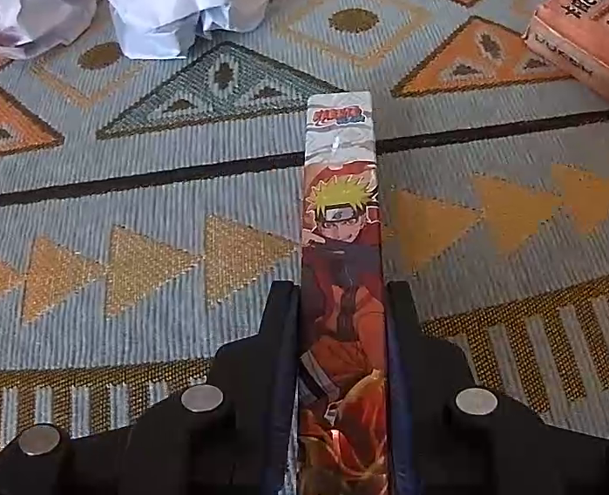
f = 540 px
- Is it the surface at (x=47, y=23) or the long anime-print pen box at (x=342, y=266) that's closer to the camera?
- The long anime-print pen box at (x=342, y=266).
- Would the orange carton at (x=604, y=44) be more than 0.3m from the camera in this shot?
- Nope.
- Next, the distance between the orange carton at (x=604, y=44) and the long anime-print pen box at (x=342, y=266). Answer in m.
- 0.125m.
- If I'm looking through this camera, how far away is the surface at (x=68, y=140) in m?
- 0.166m.
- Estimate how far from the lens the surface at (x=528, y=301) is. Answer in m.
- 0.132m.
